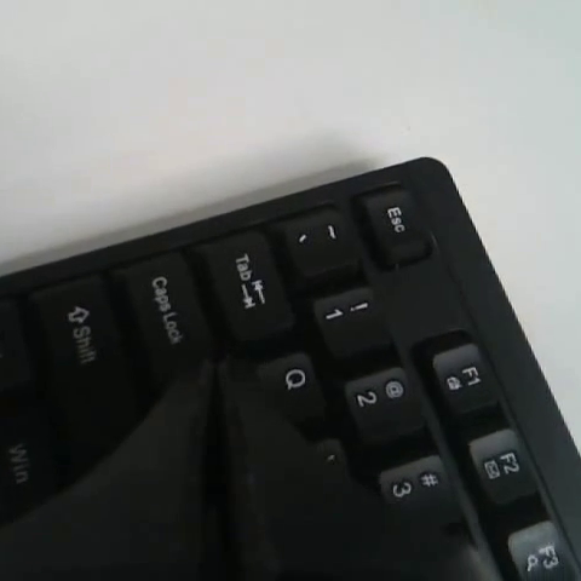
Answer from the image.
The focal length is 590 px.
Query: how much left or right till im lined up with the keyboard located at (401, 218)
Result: Roughly 2in right.
